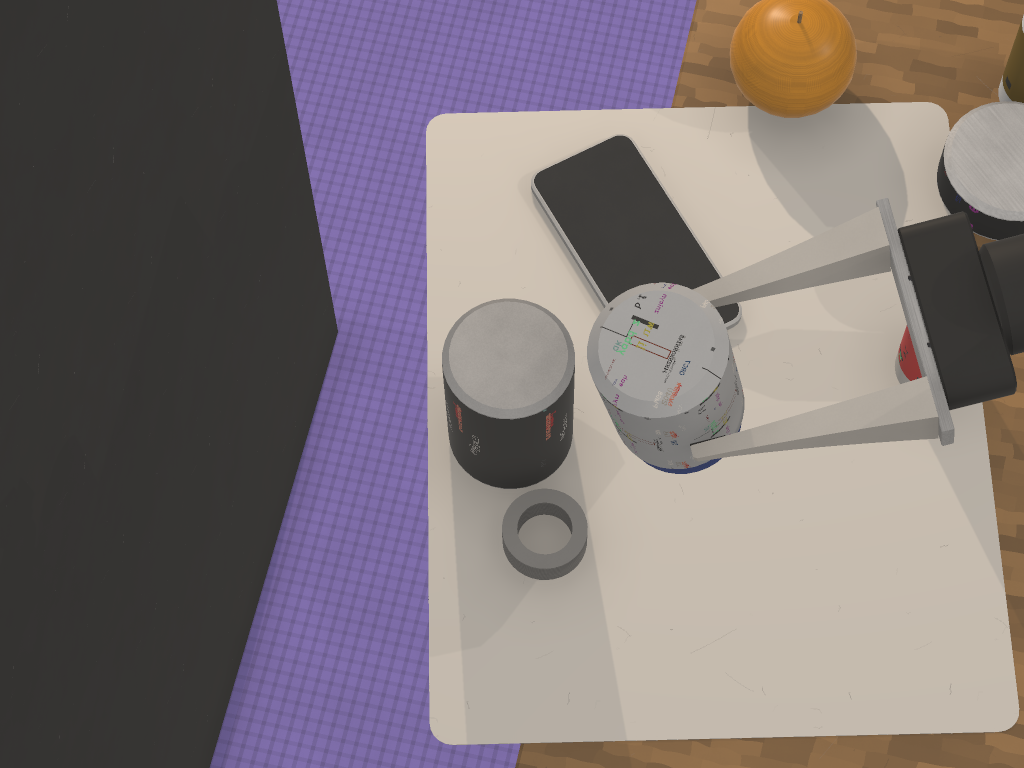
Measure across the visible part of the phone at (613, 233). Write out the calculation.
Actual size ~ 7.3 cm
Edge pixels: (574, 258), (671, 198)
Apparent size = sqrt((671 - 574)**2 + (258 - 198)**2) = 114 px
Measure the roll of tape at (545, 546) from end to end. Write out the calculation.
Actual size ~ 5.3 cm
Edge pixels: (545, 489), (545, 579)
Apparent size = 579 - 489 = 90 px
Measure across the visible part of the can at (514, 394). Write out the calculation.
Actual size ~ 7.1 cm
Edge pixels: (445, 394), (573, 394)
Apparent size = 573 - 445 = 128 px
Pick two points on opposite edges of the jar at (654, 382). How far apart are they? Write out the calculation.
Actual size ~ 6.2 cm
Edge pixels: (602, 400), (733, 356)
Apparent size = sqrt((733 - 602)**2 + (400 - 356)**2) = 138 px
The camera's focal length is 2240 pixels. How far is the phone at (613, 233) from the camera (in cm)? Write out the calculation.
Distance = focal length * actual size / apparent size = 2240 * 7.3 / 114 = 143.4 cm
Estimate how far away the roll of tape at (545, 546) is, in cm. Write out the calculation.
Distance = focal length * actual size / apparent size = 2240 * 5.3 / 90 = 131.9 cm
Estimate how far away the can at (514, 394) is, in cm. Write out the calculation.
Distance = focal length * actual size / apparent size = 2240 * 7.1 / 128 = 124.2 cm
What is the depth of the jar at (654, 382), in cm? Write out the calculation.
Distance = focal length * actual size / apparent size = 2240 * 6.2 / 138 = 100.6 cm
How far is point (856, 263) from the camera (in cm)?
105.4
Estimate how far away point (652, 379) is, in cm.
100.1
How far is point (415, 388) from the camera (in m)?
2.240
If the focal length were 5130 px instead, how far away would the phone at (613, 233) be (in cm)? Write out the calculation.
Distance = focal length * actual size / apparent size = 5130 * 7.3 / 114 = 328.5 cm
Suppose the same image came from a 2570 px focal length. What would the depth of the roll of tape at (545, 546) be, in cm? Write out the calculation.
Distance = focal length * actual size / apparent size = 2570 * 5.3 / 90 = 151.3 cm
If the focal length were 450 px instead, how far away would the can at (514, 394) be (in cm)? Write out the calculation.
Distance = focal length * actual size / apparent size = 450 * 7.1 / 128 = 25.0 cm
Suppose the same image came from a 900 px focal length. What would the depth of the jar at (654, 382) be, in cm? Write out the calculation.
Distance = focal length * actual size / apparent size = 900 * 6.2 / 138 = 40.4 cm
